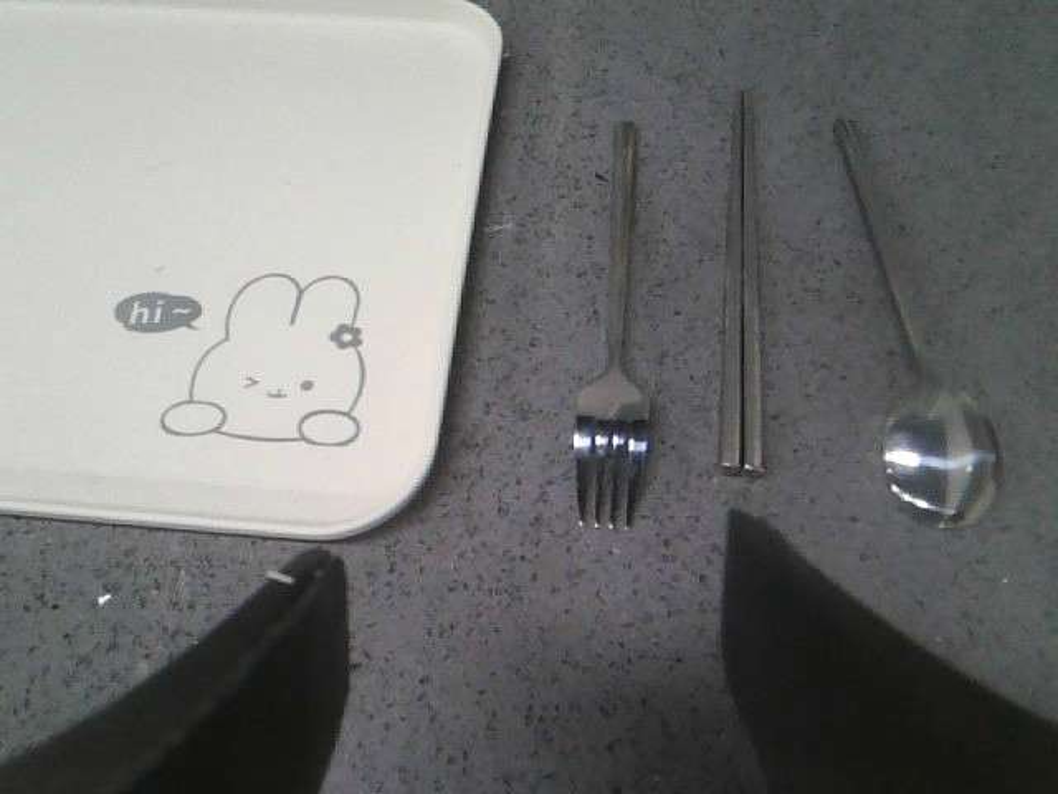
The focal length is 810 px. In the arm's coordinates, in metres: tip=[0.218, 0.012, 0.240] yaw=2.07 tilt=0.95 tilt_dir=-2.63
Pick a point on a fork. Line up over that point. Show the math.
Fork: at (612, 437)
Going straight down, the gripper lands at: (551, 759)
Offset right in the picture ~ 0.024 m
Offset up in the picture ~ 0.095 m
Picture right, in the arm's axes = (cos(yaw), sin(yaw)) = (cos(2.07), sin(2.07)) = (-0.479, 0.878)
Picture up, in the arm's axes = (-sin(yaw), cos(yaw)) = (-0.878, -0.479)
Move = offset right * picture right + offset up * picture up = 0.024 * (-0.479, 0.878) + 0.095 * (-0.878, -0.479) = (-0.095, -0.024) m
Goal = tip + move = (0.218, 0.012) + (-0.095, -0.024) = (0.123, -0.012) m
Distance to move = sqrt((-0.095)**2 + (-0.024)**2) = 0.098 m
Lined up already (within 0.02 m)? 0.098 >= 0.02, so no
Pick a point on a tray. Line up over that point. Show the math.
Tray: at (240, 181)
Going straight down, the gripper lands at: (551, 759)
Offset right in the picture ~ -0.122 m
Offset up in the picture ~ 0.218 m
Picture right, in the arm's axes = (cos(yaw), sin(yaw)) = (cos(2.07), sin(2.07)) = (-0.479, 0.878)
Picture up, in the arm's axes = (-sin(yaw), cos(yaw)) = (-0.878, -0.479)
Move = offset right * picture right + offset up * picture up = -0.122 * (-0.479, 0.878) + 0.218 * (-0.878, -0.479) = (-0.133, -0.212) m
Goal = tip + move = (0.218, 0.012) + (-0.133, -0.212) = (0.085, -0.200) m
Distance to move = sqrt((-0.133)**2 + (-0.212)**2) = 0.250 m
Lined up already (within 0.02 m)? 0.250 >= 0.02, so no
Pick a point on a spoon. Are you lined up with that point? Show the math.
Spoon: at (938, 439)
Going straight down, the gripper lands at: (551, 759)
Offset right in the picture ~ 0.130 m
Offset up in the picture ~ 0.095 m
Picture right, in the arm's axes = (cos(yaw), sin(yaw)) = (cos(2.07), sin(2.07)) = (-0.479, 0.878)
Picture up, in the arm's axes = (-sin(yaw), cos(yaw)) = (-0.878, -0.479)
Move = offset right * picture right + offset up * picture up = 0.130 * (-0.479, 0.878) + 0.095 * (-0.878, -0.479) = (-0.146, 0.069) m
Goal = tip + move = (0.218, 0.012) + (-0.146, 0.069) = (0.072, 0.081) m
Distance to move = sqrt((-0.146)**2 + 0.069**2) = 0.161 m
Lined up (within 0.02 m)? 0.161 >= 0.02, so no
